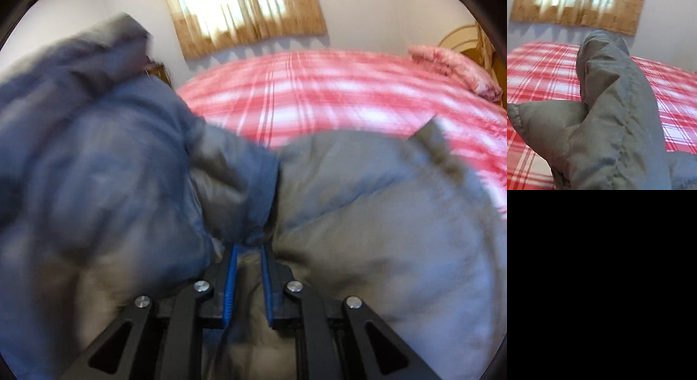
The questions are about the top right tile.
**Question:** The surface at (640, 149) further away than the surface at (609, 30)? Return a boolean.
**Answer:** false

**Question:** I'd like to know the distance between the surface at (612, 136) and the surface at (601, 187). Reply in plain English.
**Answer:** The Euclidean distance from the surface at (612, 136) to the surface at (601, 187) measures 24mm.

**Question:** Quick check: how far is the surface at (574, 176) from the surface at (650, 6)? Reply in plain English.
**Answer:** The estimated distance from the surface at (650, 6) to the surface at (574, 176) is 2036mm.

**Question:** Looking at this photo, would you say the surface at (601, 187) is nearer to the camera than the surface at (650, 6)? Return a boolean.
**Answer:** true

**Question:** depth from camera for the surface at (574, 176)
Reply in plain English.
**Answer:** From the viewpoint of this photo, the surface at (574, 176) is 74mm away.

